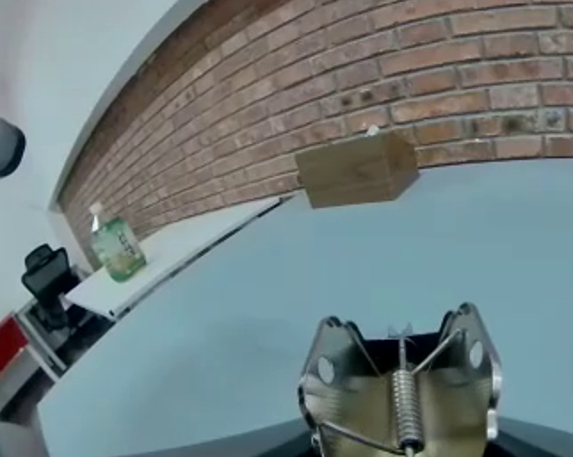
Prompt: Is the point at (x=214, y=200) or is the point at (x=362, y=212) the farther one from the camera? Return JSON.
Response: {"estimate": "point at (x=214, y=200)"}

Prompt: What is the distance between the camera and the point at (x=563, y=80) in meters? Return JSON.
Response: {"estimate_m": 0.333}

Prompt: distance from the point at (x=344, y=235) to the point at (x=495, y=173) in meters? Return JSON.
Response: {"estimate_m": 0.327}

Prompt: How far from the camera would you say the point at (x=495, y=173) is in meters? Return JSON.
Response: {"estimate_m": 0.401}

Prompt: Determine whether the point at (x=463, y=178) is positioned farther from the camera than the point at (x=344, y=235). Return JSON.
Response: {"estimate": true}

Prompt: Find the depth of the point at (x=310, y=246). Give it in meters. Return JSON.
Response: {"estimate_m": 0.381}

